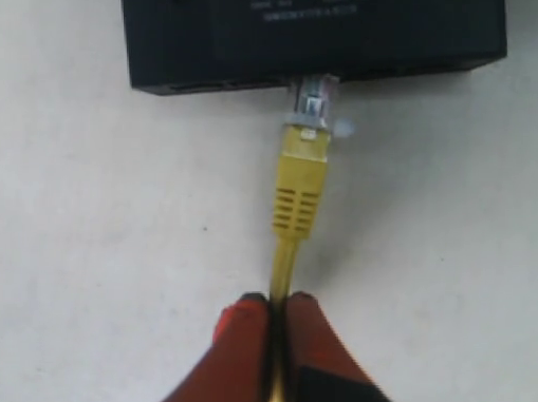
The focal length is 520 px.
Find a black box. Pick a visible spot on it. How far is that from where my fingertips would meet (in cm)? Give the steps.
Where the fingertips would meet: pixel (281, 330), depth ≈ 12.0 cm
Black box: pixel (214, 25), depth ≈ 11.0 cm
Forward = object depth − fingertip depth = 11.0 − 12.0 = -1.0 cm
Right of the fingertips ≈ -1.4 cm
Down from the fingertips ≈ -6.7 cm
Distance = √(forward² + right² + down²) = √((-1.0)² + (-1.4)² + (-6.7)²) = 6.9 cm
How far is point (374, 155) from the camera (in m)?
0.138
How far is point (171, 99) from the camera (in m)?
0.139
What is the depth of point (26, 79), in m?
0.141
